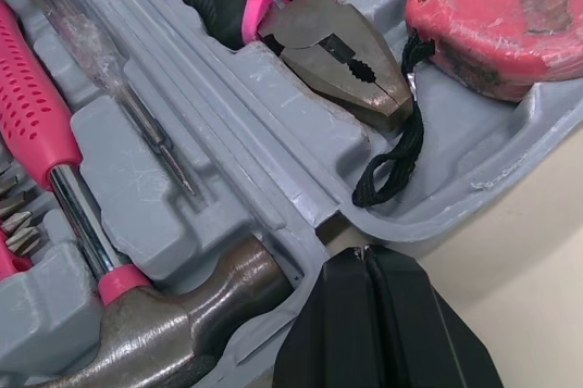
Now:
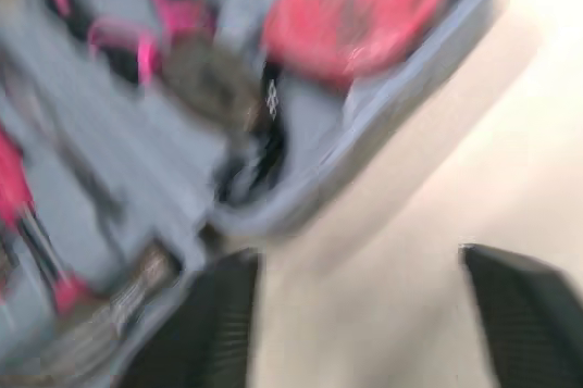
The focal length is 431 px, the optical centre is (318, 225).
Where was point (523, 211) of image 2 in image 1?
out of view
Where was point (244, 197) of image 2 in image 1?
[365, 199]
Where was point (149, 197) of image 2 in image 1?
[249, 178]
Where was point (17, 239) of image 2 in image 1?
[48, 202]
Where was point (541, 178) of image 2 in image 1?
out of view
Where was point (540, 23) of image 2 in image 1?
out of view
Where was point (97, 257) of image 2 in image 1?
[166, 246]
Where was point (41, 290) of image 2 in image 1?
[80, 275]
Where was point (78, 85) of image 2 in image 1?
[159, 26]
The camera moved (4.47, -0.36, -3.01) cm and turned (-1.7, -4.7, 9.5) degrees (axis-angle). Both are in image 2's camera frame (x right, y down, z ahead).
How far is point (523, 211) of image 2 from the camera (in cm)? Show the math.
Match in image 1: out of view, so can't triangulate
Estimated depth ≈ 12.7 cm
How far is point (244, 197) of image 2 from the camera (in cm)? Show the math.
Match in image 1: (365, 199)
Lens distortion: small
Corrected for the turn = (365, 199) rotated by (1.7, 4.7, -9.5) degrees = (395, 175)
Shift in x = 395 − 244 = 151 px
Pixels from centre = 395 − 318 = 77 px
Depth = (focal length × move right − pixels from centre × move ahead) ÷ shift = (431 × 4.47 − 77 × (-3.01)) ÷ 151 = (1926.57 − (-231.77)) ÷ 151 = 2158.34 ÷ 151 = 14.3 cm
